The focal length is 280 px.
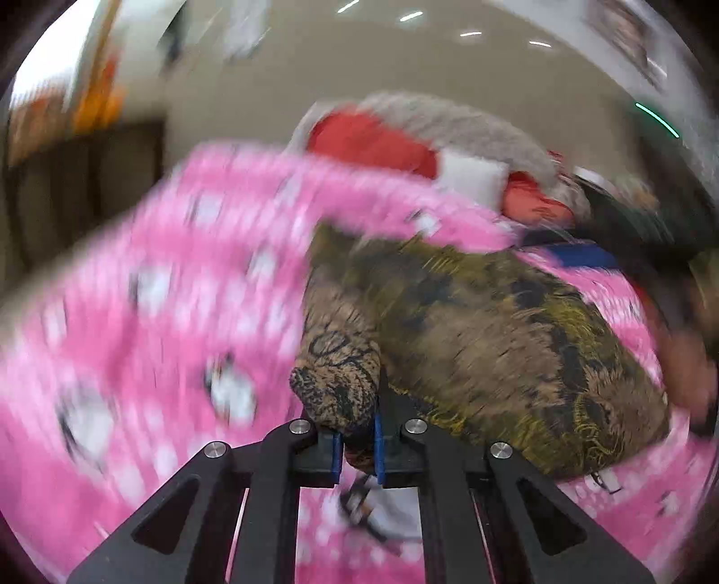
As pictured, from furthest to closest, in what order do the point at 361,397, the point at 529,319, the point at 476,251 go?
the point at 476,251
the point at 529,319
the point at 361,397

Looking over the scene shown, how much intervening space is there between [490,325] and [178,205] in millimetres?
390

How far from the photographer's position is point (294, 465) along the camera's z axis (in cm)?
6.9

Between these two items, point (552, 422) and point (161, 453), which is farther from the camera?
point (552, 422)

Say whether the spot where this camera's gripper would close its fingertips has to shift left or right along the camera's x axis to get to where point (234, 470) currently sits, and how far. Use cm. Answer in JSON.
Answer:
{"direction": "left", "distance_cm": 3.6}

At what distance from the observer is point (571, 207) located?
90.3 centimetres

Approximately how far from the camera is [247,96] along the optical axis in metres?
1.033

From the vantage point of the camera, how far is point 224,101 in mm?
1033

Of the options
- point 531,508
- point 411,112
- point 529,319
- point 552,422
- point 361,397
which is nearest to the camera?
point 531,508

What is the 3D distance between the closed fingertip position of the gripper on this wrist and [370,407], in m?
0.039

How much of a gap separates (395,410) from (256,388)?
0.105m

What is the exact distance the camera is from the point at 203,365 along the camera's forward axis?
0.527ft

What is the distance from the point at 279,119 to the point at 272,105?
85mm

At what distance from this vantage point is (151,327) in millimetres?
168

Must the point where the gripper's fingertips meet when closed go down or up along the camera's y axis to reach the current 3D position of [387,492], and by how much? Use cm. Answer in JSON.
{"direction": "down", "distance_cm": 6.7}

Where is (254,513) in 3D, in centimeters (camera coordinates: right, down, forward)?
(-2.4, 4.8, 4.5)

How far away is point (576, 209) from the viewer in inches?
35.66

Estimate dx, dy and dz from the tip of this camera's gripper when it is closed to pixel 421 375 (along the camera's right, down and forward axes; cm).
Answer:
(4.3, 1.6, 5.0)

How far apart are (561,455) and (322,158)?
0.899 m

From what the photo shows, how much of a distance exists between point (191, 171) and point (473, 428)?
0.461 metres

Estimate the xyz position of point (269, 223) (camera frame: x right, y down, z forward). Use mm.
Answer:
(-105, -91, 302)

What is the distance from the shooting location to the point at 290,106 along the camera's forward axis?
1.080 meters

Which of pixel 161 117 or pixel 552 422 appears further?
pixel 161 117

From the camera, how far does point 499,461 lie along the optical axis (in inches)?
2.44

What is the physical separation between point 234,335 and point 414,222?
0.271m

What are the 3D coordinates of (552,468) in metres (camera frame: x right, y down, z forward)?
(0.121, 0.104, 0.117)

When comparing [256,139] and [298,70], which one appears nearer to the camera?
[298,70]
